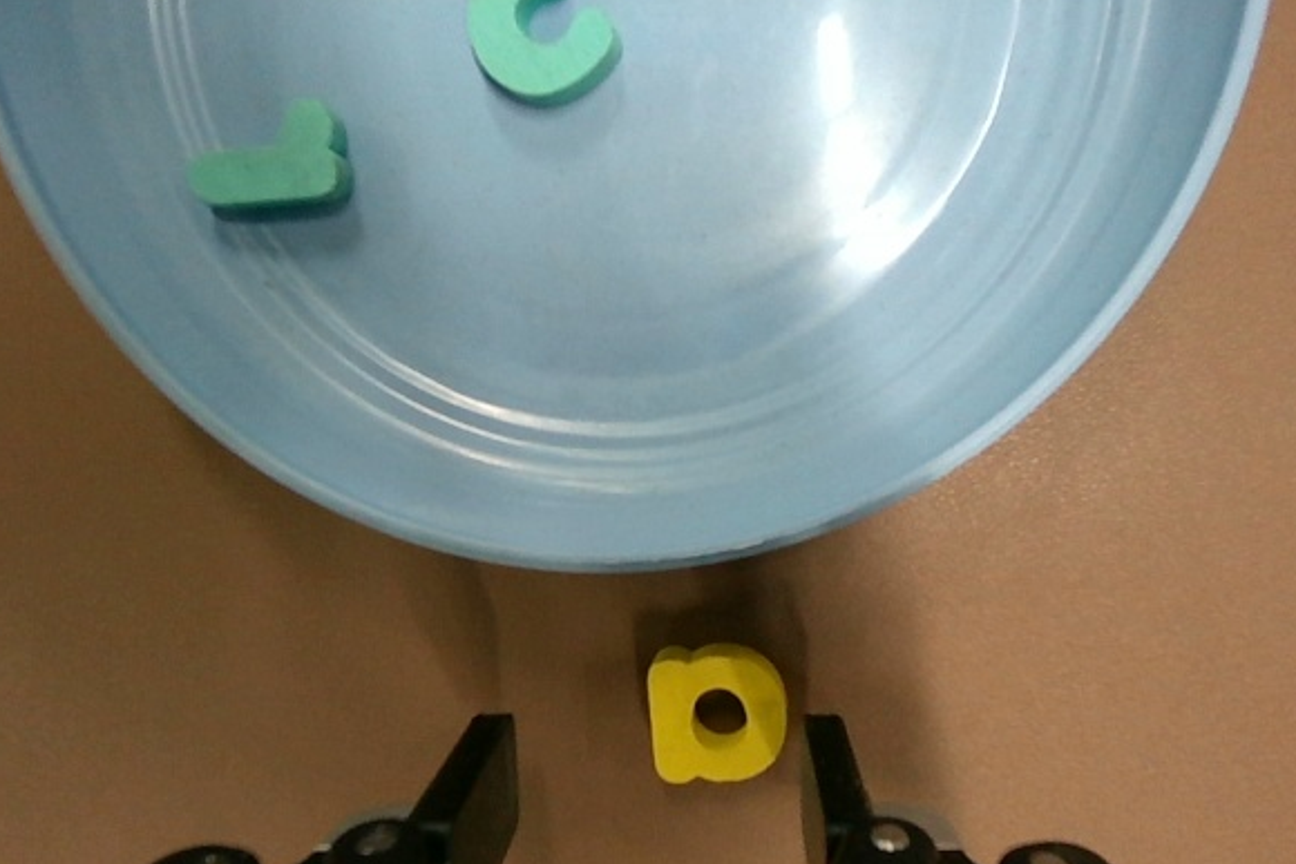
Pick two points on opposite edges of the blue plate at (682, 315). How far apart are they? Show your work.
True size ≈ 17.2 cm
Opposite edges: (39, 227), (1180, 227)
Apparent size = 1180 - 39 = 1141 px
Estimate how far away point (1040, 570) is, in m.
0.159
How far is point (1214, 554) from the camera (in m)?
0.157
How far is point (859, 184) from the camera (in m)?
0.149
